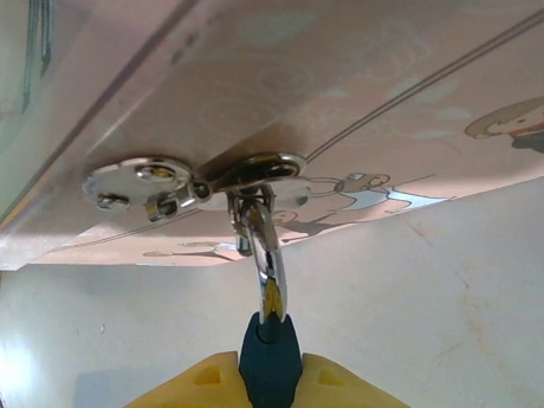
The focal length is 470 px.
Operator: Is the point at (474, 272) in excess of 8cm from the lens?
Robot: yes
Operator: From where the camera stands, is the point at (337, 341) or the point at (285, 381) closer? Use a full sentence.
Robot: In the depth comparison of the point at (337, 341) and the point at (285, 381), the closer one is the point at (285, 381).
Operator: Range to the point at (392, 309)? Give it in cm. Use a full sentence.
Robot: The point at (392, 309) is at a depth of 12.0cm.
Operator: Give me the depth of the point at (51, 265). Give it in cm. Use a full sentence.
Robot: From the lens, the point at (51, 265) is about 39.5cm away.
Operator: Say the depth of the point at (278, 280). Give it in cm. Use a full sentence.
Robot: The point at (278, 280) is at a depth of 8.1cm.
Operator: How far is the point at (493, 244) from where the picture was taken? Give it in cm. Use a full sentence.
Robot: Along the camera's viewing axis, the point at (493, 244) is 10.1cm out.
